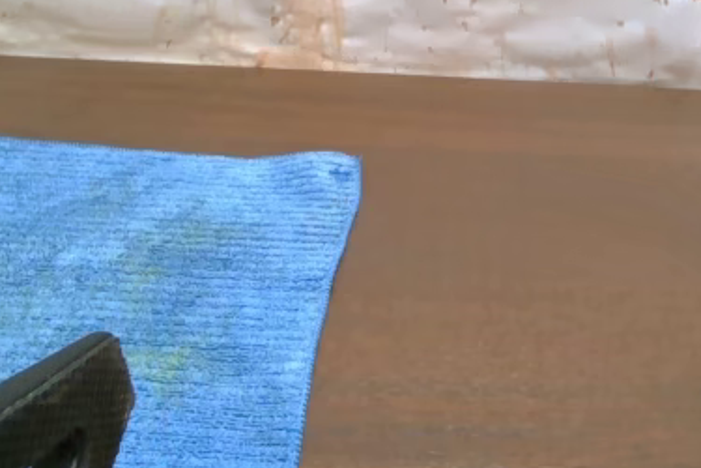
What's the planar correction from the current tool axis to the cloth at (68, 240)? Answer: 228mm left, 148mm down
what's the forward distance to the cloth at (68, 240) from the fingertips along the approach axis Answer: 228mm
